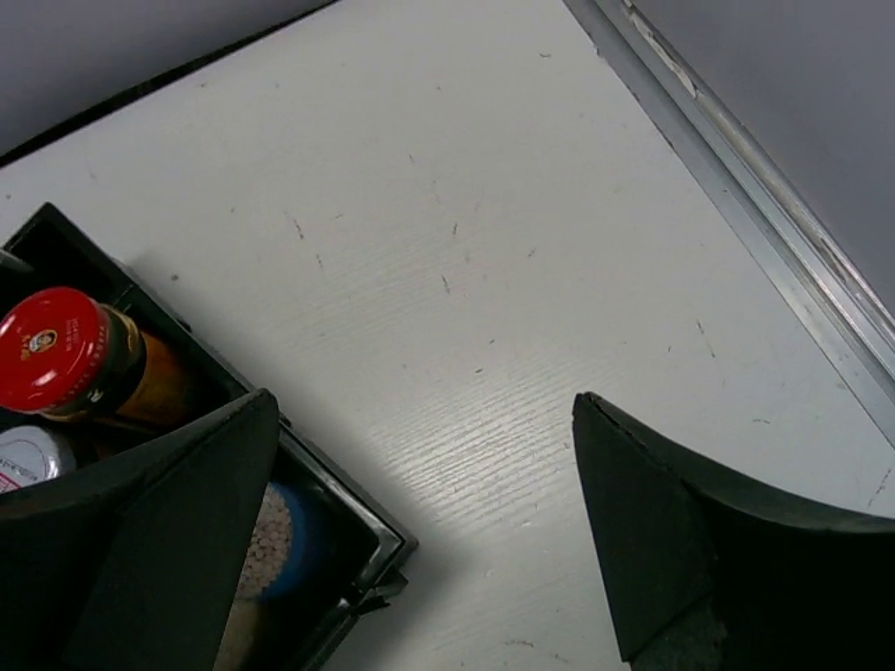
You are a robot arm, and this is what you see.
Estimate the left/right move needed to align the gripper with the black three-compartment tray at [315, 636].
Around 6 cm to the left.

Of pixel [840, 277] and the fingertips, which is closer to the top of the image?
Pixel [840, 277] is nearer the top of the image than the fingertips.

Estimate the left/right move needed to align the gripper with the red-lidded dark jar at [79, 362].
Around 17 cm to the left.

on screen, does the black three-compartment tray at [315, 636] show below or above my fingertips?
The black three-compartment tray at [315, 636] appears below the fingertips in the shot.

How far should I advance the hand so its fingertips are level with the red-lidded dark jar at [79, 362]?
8 cm forward.

